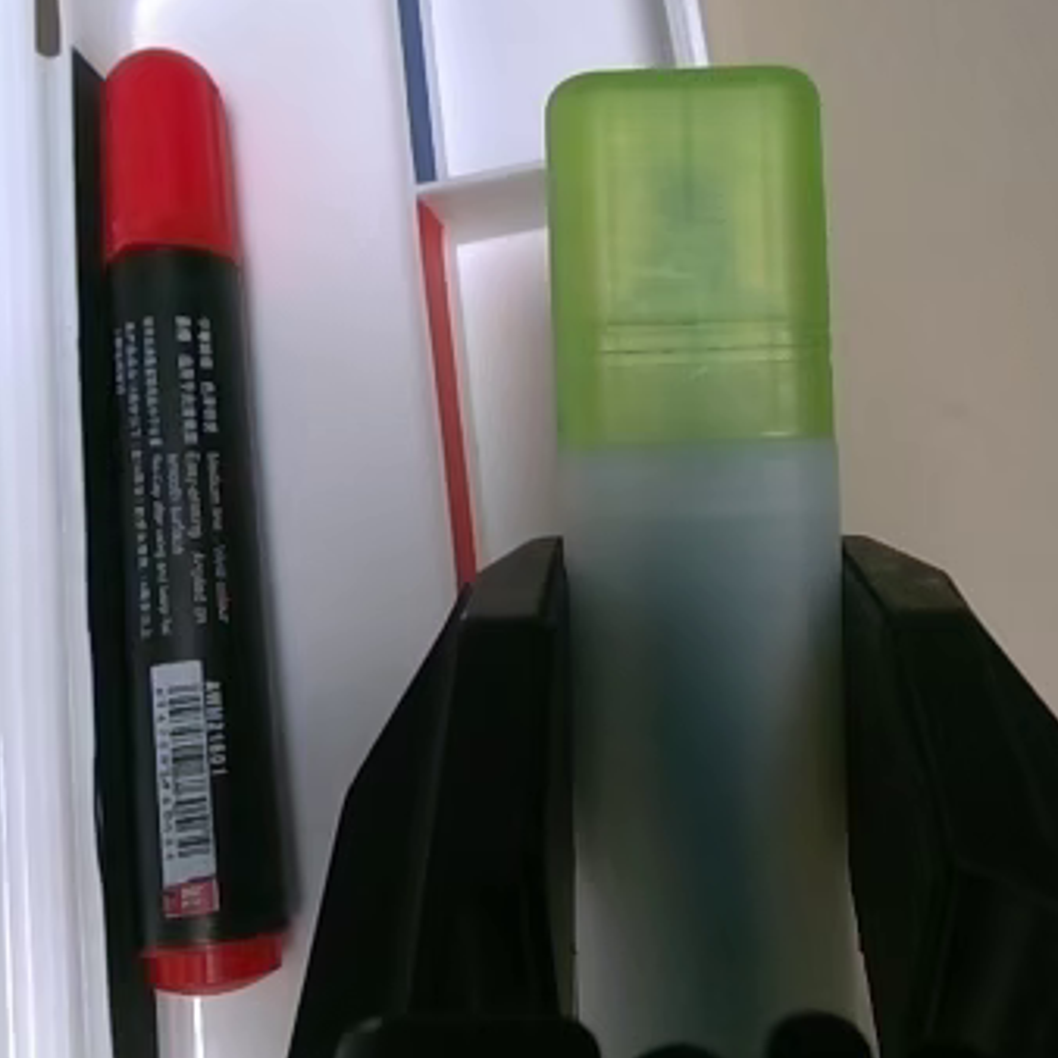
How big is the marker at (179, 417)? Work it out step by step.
Actual size ≈ 12.4 cm
Opposite edges: (155, 50), (218, 991)
Size in pixels = √((218 - 155)² + (991 - 50)²) = 943 px
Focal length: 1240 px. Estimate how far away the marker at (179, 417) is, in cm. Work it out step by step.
Distance = focal length · actual size / size in pixels = 1240 · 12.4 / 943 = 16.3 cm
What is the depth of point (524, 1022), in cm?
6.3
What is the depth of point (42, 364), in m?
0.161
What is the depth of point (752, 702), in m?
0.101
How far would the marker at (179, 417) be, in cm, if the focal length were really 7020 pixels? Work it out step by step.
Distance = focal length · actual size / size in pixels = 7020 · 12.4 / 943 = 92.3 cm
